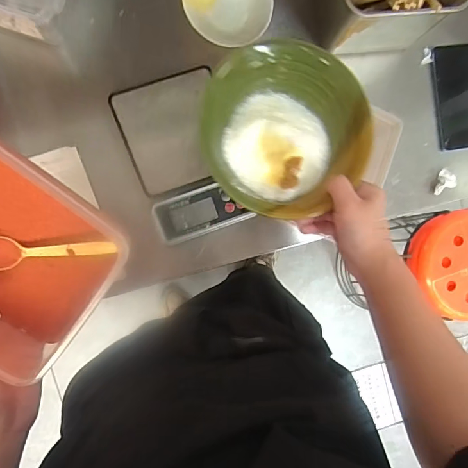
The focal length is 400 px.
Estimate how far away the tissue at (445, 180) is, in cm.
64.4
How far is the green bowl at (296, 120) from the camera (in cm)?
46.8
